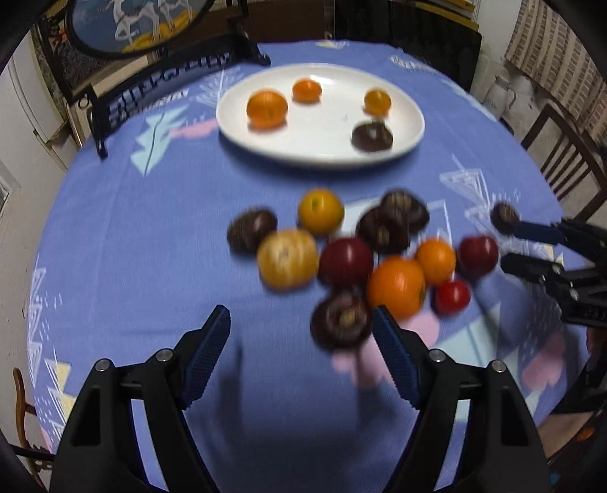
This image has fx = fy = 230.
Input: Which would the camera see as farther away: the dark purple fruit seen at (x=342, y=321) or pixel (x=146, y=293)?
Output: Probably pixel (x=146, y=293).
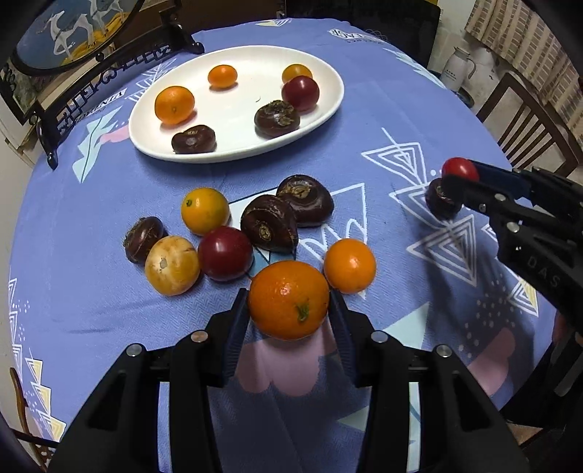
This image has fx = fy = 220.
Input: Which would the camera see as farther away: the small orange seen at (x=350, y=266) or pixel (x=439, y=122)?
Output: Probably pixel (x=439, y=122).
